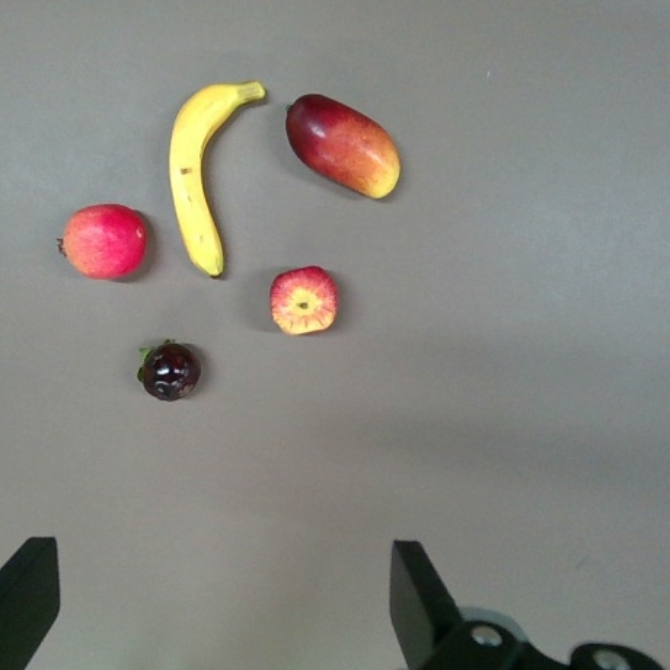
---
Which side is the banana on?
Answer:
left
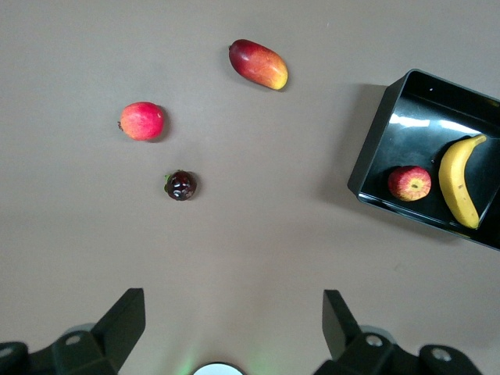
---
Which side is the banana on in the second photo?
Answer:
right
